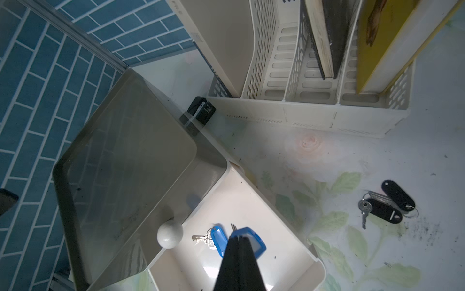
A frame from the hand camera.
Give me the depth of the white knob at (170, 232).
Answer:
The depth is 18.2cm.
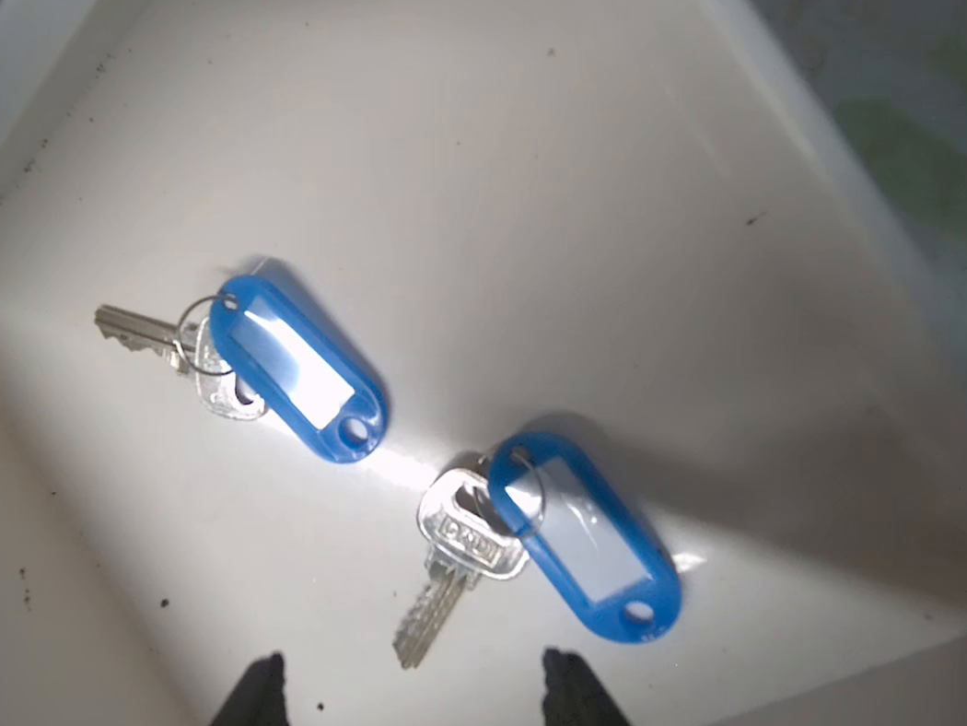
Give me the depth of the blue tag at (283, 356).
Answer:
The depth is 14.1cm.
